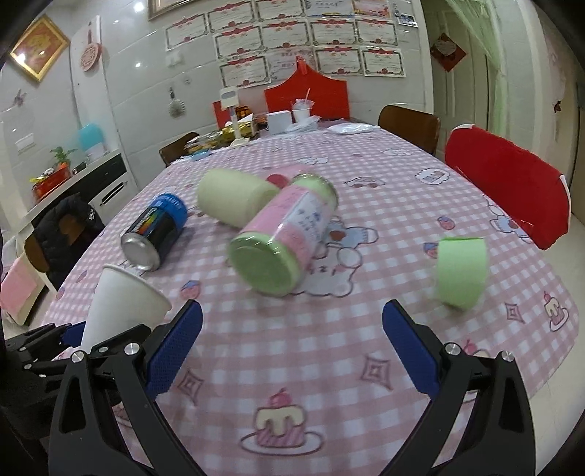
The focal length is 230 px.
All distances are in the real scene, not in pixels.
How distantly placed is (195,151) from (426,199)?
32.36 inches

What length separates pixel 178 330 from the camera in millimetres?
86

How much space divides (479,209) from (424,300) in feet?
0.736

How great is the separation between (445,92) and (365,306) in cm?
246.3

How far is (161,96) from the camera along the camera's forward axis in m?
1.036

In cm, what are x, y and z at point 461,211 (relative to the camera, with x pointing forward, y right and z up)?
(27.0, 25.9, 4.3)

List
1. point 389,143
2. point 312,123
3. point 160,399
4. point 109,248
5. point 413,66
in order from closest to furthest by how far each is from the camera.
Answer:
point 160,399, point 109,248, point 389,143, point 312,123, point 413,66

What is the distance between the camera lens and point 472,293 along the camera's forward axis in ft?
0.388

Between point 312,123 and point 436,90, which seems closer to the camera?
point 312,123

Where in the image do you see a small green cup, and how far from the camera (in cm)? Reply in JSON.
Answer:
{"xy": [461, 271], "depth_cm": 12.8}

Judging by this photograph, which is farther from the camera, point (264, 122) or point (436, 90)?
point (436, 90)

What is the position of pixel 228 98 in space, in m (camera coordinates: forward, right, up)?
(0.693, -0.231, 0.517)

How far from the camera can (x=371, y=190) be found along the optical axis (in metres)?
0.351

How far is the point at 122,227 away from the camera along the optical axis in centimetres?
40.8

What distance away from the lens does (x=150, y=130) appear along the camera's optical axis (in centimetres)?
116.1

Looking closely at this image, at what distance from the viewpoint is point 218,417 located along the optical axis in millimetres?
122

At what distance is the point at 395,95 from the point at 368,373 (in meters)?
1.512

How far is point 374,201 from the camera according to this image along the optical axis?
323mm
